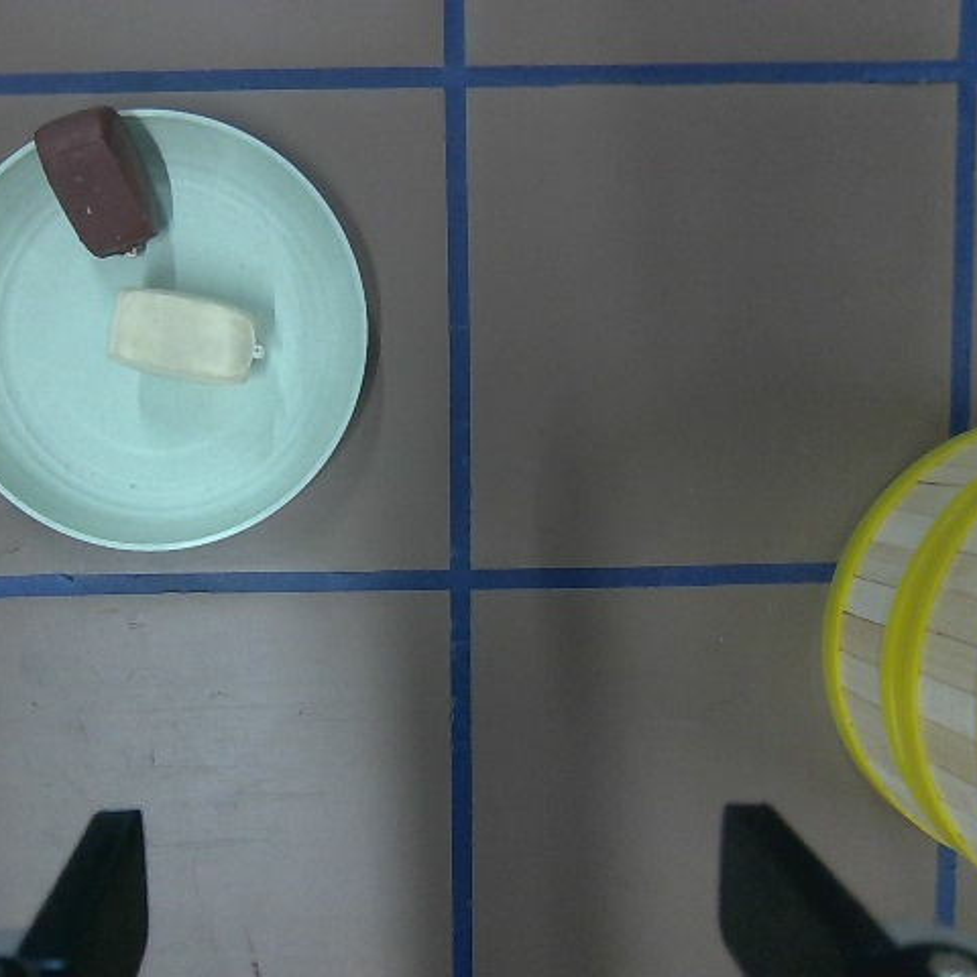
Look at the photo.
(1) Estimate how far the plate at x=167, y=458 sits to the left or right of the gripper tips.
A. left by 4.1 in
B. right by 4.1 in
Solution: A.
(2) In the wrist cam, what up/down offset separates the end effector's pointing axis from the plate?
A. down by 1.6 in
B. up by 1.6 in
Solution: B.
